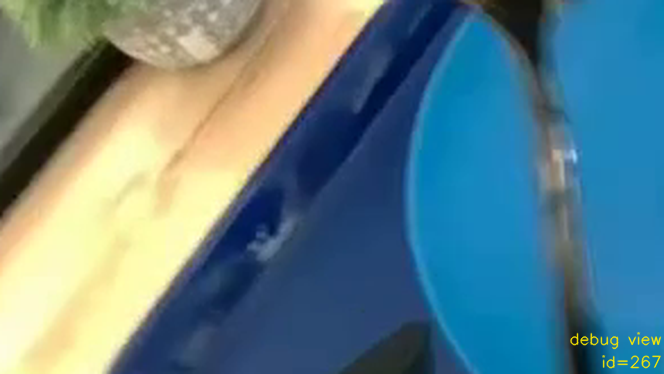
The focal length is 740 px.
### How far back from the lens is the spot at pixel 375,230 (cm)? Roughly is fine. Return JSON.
{"value_cm": 30}

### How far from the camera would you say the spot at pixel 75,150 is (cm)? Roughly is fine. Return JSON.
{"value_cm": 47}

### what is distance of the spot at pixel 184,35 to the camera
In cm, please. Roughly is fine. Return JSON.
{"value_cm": 40}

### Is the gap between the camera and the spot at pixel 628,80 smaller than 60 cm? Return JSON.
{"value": true}

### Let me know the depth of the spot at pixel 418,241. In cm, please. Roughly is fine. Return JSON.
{"value_cm": 25}

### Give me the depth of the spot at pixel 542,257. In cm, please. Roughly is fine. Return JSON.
{"value_cm": 24}

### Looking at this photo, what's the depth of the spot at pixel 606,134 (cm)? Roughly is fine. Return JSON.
{"value_cm": 26}

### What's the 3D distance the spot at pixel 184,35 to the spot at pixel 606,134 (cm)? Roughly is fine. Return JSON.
{"value_cm": 23}

